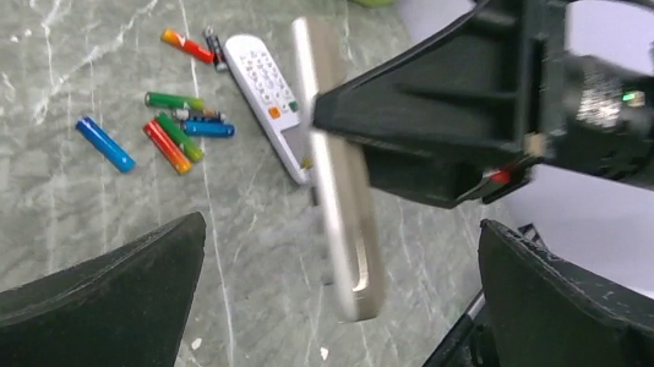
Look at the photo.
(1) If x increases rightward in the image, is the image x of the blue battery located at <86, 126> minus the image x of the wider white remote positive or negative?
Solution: negative
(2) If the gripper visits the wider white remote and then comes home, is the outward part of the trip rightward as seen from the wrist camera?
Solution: no
